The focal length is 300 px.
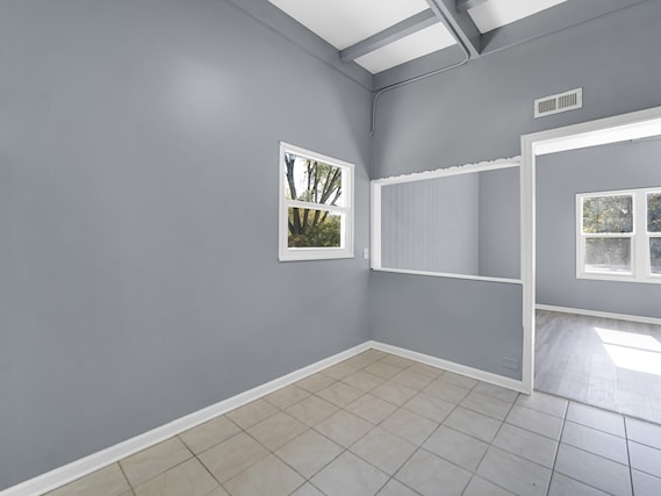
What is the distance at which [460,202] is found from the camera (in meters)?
5.37

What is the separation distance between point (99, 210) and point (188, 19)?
142 cm

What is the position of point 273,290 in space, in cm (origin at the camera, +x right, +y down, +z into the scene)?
(-48, 36, 260)

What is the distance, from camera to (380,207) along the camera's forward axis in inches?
145

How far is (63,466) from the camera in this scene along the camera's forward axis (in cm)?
167

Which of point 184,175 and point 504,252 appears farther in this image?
point 504,252

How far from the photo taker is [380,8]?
251 centimetres

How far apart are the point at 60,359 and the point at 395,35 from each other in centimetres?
336

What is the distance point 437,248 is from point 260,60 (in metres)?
3.52

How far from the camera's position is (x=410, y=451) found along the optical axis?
183 cm

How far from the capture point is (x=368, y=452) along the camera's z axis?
6.03ft

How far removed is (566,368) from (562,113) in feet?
7.98

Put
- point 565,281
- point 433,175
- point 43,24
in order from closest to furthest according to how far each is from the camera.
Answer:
point 43,24, point 433,175, point 565,281

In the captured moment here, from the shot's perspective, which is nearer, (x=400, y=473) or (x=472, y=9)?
(x=400, y=473)

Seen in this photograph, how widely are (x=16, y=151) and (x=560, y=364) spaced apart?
4530mm

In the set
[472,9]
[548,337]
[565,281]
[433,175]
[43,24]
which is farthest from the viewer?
[565,281]

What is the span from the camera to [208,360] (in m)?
2.20

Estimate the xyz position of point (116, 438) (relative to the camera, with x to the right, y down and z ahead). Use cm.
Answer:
(-124, 111, 183)

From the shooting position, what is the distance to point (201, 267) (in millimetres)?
2162

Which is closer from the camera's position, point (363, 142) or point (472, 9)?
point (472, 9)

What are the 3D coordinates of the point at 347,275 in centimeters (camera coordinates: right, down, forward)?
(20, 30, 330)

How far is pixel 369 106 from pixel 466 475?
354 centimetres

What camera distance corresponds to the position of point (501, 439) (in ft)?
6.24
